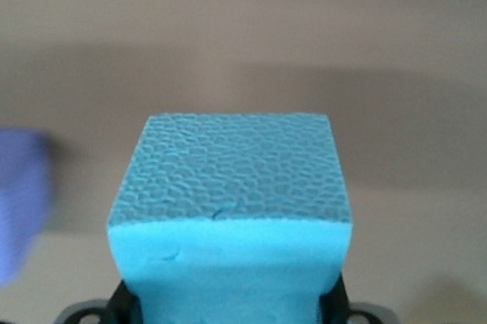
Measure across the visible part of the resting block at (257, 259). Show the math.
Actual size: about 5.4 cm
Opposite edges: (114, 259), (343, 259)
Apparent size = 343 - 114 = 229 px
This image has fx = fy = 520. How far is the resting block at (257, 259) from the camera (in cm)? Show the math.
Distance from the camera = focal length * actual size / apparent size = 520 * 5.4 / 229 = 12.3 cm
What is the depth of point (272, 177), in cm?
13.2
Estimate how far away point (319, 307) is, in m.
0.127
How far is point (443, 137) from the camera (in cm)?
30.7
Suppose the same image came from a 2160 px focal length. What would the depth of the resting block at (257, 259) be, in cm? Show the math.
Distance from the camera = focal length * actual size / apparent size = 2160 * 5.4 / 229 = 50.9 cm
